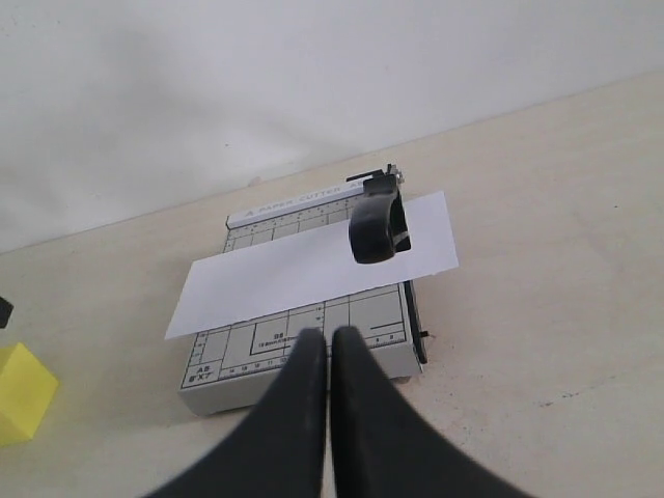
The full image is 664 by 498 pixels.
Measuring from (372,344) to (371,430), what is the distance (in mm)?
279

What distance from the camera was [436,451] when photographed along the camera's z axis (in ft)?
0.229

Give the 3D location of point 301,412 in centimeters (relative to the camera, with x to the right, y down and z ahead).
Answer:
(-0.5, 2.9, 8.1)

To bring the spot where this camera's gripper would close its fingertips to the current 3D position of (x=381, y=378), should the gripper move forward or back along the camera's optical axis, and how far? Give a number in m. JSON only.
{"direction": "back", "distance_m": 0.028}

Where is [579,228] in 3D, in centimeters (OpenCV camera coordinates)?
(20.6, 0.1, 42.7)

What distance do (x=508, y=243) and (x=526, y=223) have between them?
0.029 metres

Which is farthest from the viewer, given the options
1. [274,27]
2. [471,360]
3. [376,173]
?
[274,27]

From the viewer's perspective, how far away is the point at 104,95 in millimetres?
626

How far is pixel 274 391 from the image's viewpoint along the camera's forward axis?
87mm

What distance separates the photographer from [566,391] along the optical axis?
32.0 cm

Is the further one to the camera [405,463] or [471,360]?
[471,360]

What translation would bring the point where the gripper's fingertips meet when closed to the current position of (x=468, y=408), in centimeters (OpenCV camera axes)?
(9.0, 8.5, 21.3)

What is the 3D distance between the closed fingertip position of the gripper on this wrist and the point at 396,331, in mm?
240

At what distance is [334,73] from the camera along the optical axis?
59.8 cm

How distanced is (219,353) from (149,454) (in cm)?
9.0

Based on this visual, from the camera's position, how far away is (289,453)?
69 mm

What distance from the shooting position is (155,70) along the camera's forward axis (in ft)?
1.982

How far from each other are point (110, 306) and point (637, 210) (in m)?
0.527

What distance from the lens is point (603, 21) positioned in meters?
0.553

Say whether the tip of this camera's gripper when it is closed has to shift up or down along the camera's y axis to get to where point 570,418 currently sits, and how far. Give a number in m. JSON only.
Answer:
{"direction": "down", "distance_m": 0.082}

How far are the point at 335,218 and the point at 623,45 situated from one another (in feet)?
1.236

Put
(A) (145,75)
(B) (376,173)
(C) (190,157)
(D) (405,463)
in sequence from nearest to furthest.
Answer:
(D) (405,463), (B) (376,173), (A) (145,75), (C) (190,157)

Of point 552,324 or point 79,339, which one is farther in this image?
point 79,339

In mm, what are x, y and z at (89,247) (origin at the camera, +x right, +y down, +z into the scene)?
(-330, 28, 707)

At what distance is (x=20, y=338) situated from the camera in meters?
0.581

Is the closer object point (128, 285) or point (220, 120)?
point (128, 285)
